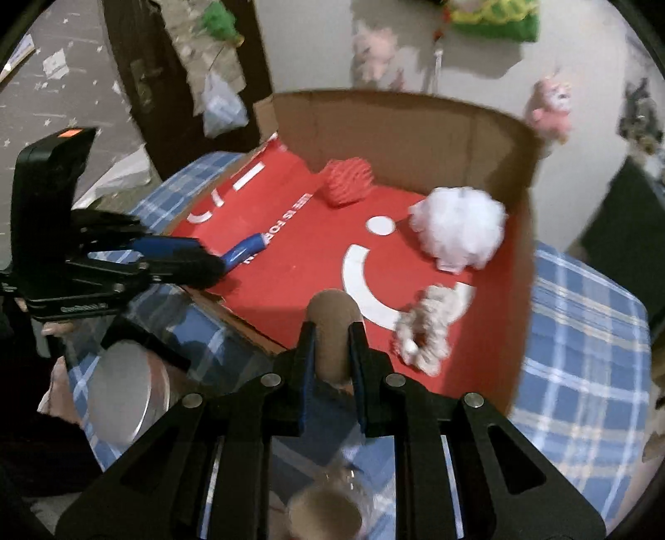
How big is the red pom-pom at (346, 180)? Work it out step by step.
Actual span ~ 5.3 cm
Edge pixels: (343, 160), (351, 203)
Span in the image = sqrt((351 - 343)**2 + (203 - 160)**2) = 44 px
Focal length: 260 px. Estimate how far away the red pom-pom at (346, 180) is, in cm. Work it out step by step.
Depth = focal length * actual span / span in the image = 260 * 5.3 / 44 = 31.3 cm
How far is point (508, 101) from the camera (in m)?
0.670
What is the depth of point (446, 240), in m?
0.217
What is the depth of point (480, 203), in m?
0.205
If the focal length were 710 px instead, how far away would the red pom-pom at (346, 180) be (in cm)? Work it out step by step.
Depth = focal length * actual span / span in the image = 710 * 5.3 / 44 = 85.5 cm
